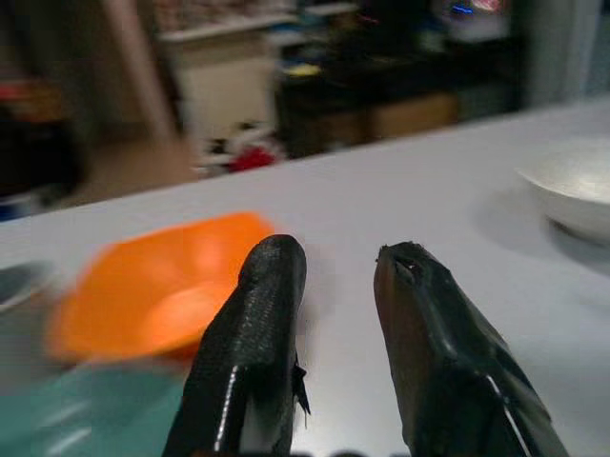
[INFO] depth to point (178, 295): 36.5 cm
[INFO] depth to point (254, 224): 38.1 cm
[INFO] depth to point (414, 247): 8.8 cm
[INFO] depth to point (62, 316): 29.2 cm
